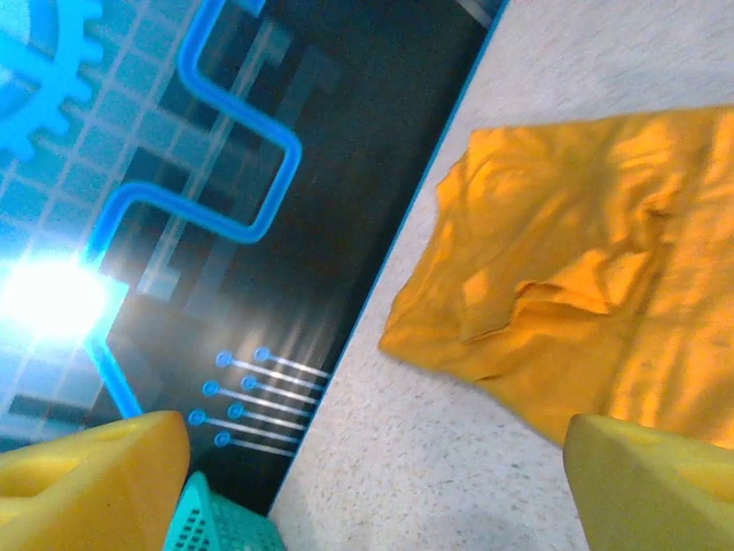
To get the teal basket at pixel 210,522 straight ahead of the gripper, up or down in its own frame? Move down.
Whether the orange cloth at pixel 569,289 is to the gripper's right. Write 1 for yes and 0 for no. 1
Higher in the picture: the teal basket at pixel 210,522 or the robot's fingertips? The robot's fingertips are higher in the picture.
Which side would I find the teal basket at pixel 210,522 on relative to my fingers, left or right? left
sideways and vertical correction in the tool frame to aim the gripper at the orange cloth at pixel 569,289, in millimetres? Move 130 millimetres right and 71 millimetres down.
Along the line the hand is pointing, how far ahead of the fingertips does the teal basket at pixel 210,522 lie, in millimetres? Roughly 197 millimetres.
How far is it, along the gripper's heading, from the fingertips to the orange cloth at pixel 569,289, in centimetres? I'd say 19.5 centimetres.
